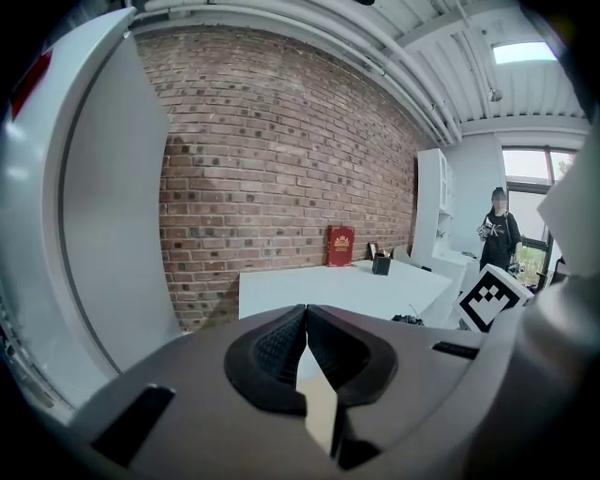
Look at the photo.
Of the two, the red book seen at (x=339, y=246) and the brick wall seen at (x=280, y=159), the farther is the red book.
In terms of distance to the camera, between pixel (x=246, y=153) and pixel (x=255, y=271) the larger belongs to pixel (x=255, y=271).
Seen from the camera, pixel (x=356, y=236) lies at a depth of 103.8 centimeters.
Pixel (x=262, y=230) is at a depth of 74.8 centimeters.
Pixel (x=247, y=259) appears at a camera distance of 74.2 centimeters.
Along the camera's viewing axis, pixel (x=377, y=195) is 105.5 centimeters out.
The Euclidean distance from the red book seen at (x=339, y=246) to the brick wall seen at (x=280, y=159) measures 63.2 centimeters.
